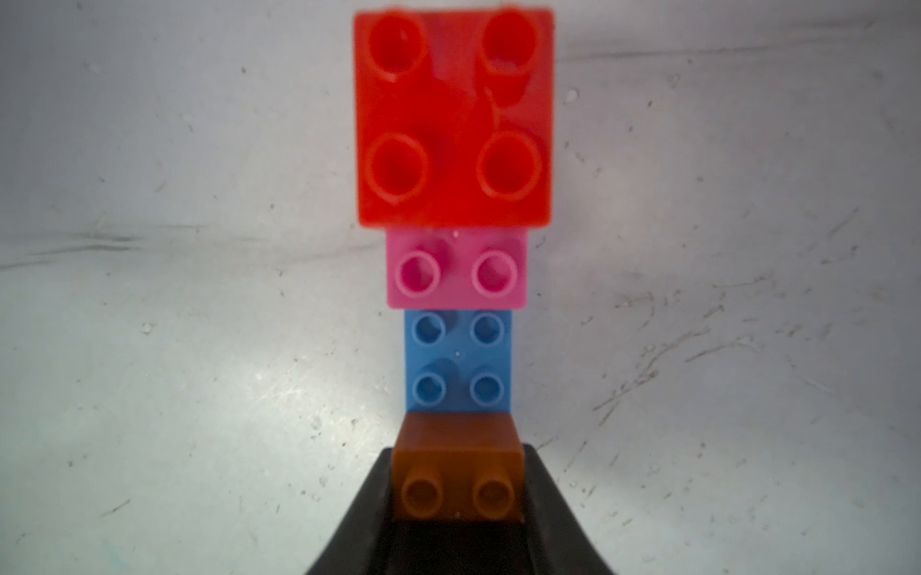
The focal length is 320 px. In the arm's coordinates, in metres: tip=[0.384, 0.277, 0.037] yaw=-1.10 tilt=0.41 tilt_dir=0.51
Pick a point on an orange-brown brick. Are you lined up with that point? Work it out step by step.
Orange-brown brick: at (457, 478)
Where the gripper would land: (457, 465)
Offset right in the image ≈ 0.001 m
Offset up in the image ≈ 0.008 m (measured in the arm's xy plane; from this camera angle, the point appears below the landing spot)
Image right, in the arm's axes = (cos(yaw), sin(yaw)) = (cos(-1.10), sin(-1.10)) = (0.454, -0.891)
Image up, in the arm's axes = (-sin(yaw), cos(yaw)) = (0.891, 0.454)
Move = offset right · image right + offset up · image up = 0.001 · (0.454, -0.891) + 0.008 · (0.891, 0.454) = (0.008, 0.003) m
Goal = tip + move = (0.384, 0.277) + (0.008, 0.003) = (0.392, 0.280) m
Length of the move = √(0.008² + 0.003²) = 0.009 m
Lined up (within 0.02 m)? 0.009 < 0.02, so yes
